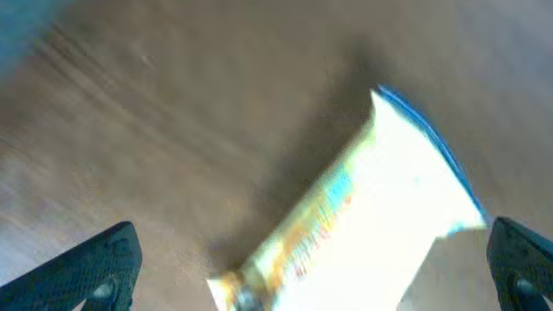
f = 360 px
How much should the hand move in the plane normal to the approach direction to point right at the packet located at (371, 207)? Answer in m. Shift 0.040 metres to the right and 0.105 metres down.
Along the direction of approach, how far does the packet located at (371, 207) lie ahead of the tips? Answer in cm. Roughly 13.4 centimetres.
